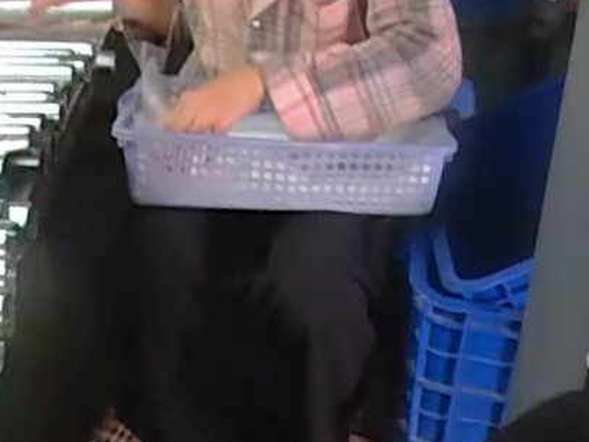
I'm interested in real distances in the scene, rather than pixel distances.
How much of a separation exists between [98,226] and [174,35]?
405 millimetres

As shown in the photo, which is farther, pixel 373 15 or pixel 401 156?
pixel 373 15

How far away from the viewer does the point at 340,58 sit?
0.873 m

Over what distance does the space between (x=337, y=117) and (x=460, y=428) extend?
1.195ft

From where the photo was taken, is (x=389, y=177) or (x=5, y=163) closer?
(x=5, y=163)

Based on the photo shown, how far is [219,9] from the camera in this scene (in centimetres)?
102.4

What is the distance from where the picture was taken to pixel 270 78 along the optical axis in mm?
892

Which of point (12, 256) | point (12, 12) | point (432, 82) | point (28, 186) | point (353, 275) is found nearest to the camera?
point (12, 256)

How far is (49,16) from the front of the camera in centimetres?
111.8

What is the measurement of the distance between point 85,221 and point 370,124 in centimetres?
33.3

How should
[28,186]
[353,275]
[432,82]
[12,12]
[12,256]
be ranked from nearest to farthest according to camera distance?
[12,256] < [28,186] < [353,275] < [432,82] < [12,12]

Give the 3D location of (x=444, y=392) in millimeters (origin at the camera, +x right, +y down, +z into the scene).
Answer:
(159, 182, 871)

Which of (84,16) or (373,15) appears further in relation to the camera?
(84,16)

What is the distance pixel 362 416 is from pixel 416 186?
0.394 m

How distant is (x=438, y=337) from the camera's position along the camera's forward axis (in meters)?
0.832

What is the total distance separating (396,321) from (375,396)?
13.6cm

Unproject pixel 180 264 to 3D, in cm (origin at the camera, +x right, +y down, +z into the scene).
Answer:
(-12.8, 4.8, 92.5)

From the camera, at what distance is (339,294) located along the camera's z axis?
84.1 cm

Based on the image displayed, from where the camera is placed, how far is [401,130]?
939 mm

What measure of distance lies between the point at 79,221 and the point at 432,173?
1.272 ft

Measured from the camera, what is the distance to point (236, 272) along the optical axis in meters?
0.913

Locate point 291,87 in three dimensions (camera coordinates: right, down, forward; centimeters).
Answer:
(-0.3, -14.6, 88.8)

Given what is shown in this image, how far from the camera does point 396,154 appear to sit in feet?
2.795
